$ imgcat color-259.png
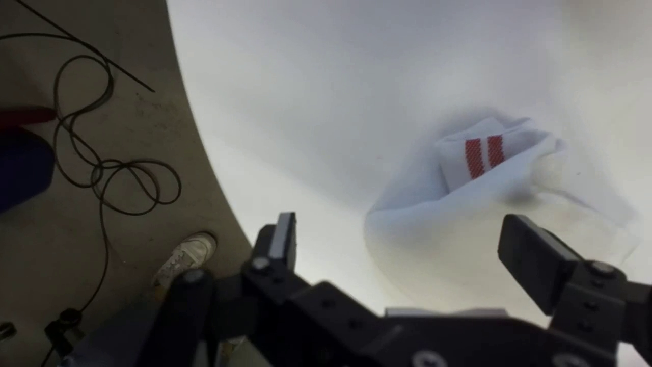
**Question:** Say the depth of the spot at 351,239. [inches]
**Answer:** 12.0 inches

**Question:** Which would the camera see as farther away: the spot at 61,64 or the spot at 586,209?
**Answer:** the spot at 61,64

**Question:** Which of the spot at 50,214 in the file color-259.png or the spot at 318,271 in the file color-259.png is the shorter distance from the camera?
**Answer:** the spot at 318,271 in the file color-259.png

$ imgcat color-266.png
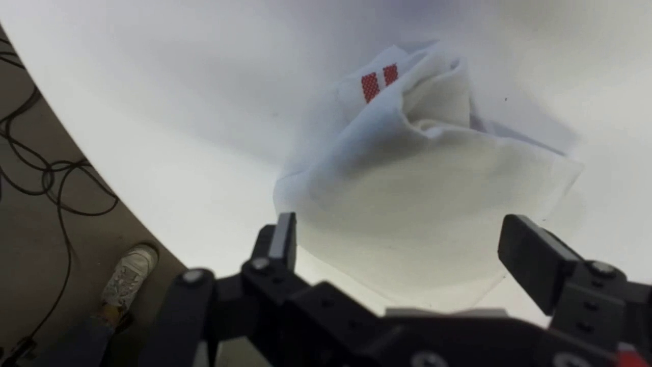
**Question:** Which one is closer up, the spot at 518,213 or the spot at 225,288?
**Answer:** the spot at 225,288

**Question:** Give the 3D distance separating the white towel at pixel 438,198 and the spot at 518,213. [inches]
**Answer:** 2.2 inches

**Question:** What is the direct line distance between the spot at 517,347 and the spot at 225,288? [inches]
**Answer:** 3.1 inches

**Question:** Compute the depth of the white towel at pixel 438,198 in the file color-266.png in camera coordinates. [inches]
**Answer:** 9.2 inches

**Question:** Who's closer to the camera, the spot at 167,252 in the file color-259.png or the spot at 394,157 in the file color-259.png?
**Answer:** the spot at 394,157 in the file color-259.png

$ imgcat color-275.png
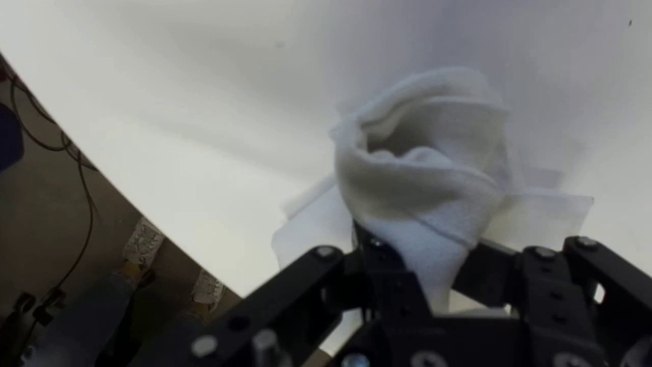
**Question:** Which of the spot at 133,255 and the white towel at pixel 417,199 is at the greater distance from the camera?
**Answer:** the spot at 133,255

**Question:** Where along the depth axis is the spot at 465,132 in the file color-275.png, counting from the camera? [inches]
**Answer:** 6.1 inches

